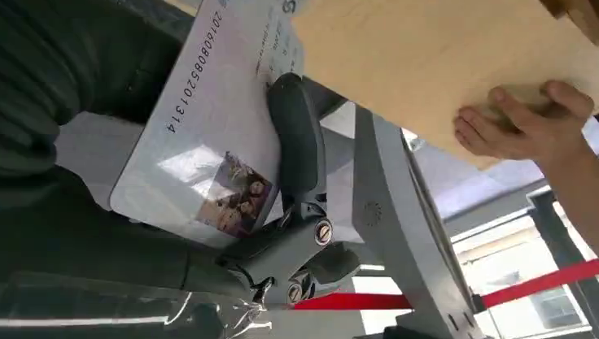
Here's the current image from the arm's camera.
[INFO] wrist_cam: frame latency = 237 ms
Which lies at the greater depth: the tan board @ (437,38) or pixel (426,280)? pixel (426,280)
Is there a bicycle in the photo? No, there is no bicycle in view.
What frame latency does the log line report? 237 ms
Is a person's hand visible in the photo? Yes, on the right
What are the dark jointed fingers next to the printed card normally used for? Gripping objects
